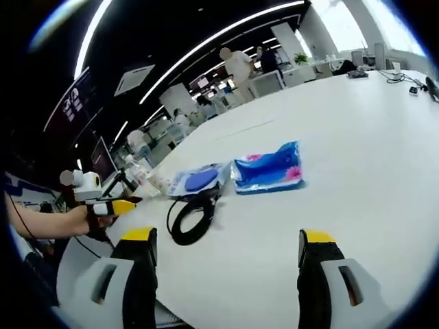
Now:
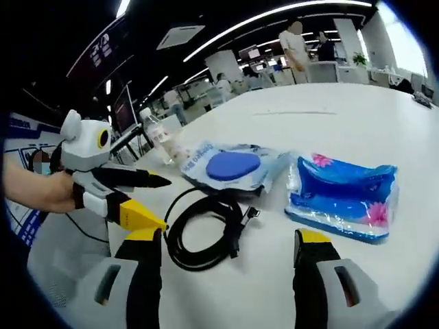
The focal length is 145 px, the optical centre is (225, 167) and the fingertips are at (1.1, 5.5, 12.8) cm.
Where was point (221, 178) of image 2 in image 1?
[196, 189]
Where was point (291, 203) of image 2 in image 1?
[238, 186]
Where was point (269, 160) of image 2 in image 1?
[222, 169]
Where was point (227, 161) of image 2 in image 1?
[197, 178]
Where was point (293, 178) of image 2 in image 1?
[233, 172]
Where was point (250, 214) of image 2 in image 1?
[216, 198]
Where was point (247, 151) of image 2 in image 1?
[209, 169]
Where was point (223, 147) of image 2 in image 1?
[193, 171]
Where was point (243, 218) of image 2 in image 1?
[212, 201]
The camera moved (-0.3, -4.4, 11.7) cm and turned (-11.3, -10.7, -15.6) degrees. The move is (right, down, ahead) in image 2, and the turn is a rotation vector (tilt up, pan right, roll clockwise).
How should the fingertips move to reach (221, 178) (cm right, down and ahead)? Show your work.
In image 1: (196, 189)
Lens distortion: small
With the camera's turn undone = (196, 189) rotated by (11.3, 10.7, 15.6) degrees = (222, 156)
Parallax in y = 156 - 178 = -22 px
Pixels from centre = 156 - 167 = -11 px
Depth = (focal length * move down - pixels from centre * move ahead) / parallax = (145 * (-4.4) - (-11) * 11.7) / (-22) = (-638 - (-128.7)) / (-22) = -509.3 / (-22) = 23.2 cm
Right of the camera = (x - centre x) * depth / focal length = (221 - 225) * 23.2 / 145 = -0.6 cm
Down from the camera = (y - centre y) * depth / focal length = (178 - 167) * 23.2 / 145 = 1.8 cm
Offset = (right, down, depth) - fingertips = (-0.6, 1.8, 23.2) - (1.1, 5.5, 12.8) = (-1.7, -3.7, 10.4) cm
Is that point where the fingertips would close? no
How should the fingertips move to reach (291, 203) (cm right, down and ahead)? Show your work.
In image 1: (238, 186)
Lens distortion: too large to triangulate
Depth by eye ≈ 14.3 cm
Right of the camera ≈ 7.2 cm
Down from the camera ≈ 4.0 cm
Offset = (right, down, depth) - fingertips = (7.2, 4.0, 14.3) - (1.1, 5.5, 12.8) = (6.1, -1.5, 1.5) cm
Is that point where the fingertips would close? no
